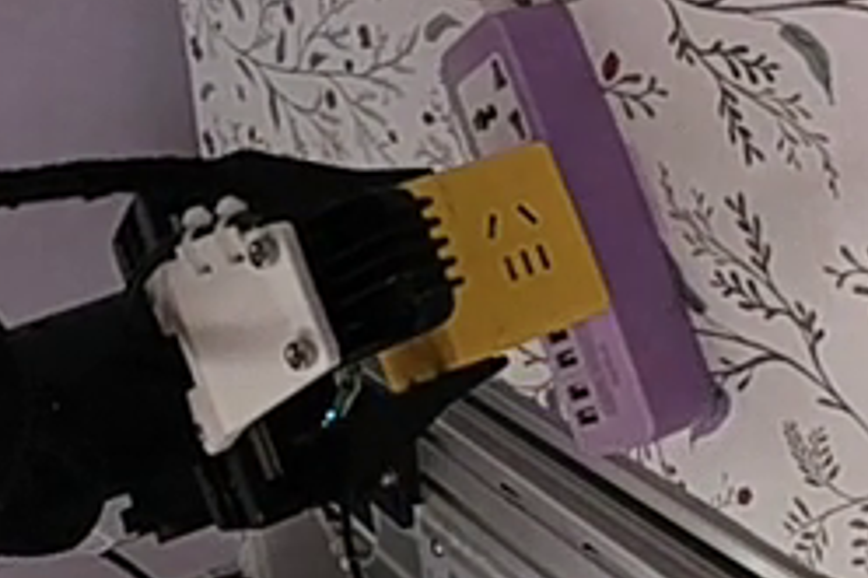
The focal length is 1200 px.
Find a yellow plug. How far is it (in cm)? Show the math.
Location: (526, 281)
Endpoints: (438, 173), (502, 351)
Span in pixels = sqrt((502 - 438)^2 + (351 - 173)^2) = 189 px
True span ≈ 5.8 cm
Distance = focal length * true span / span in pixels = 1200 * 5.8 / 189 = 36.8 cm
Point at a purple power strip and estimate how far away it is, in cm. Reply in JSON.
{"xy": [519, 71], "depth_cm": 40.4}
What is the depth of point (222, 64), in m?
0.721
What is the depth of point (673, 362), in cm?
39.9
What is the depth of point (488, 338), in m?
0.365
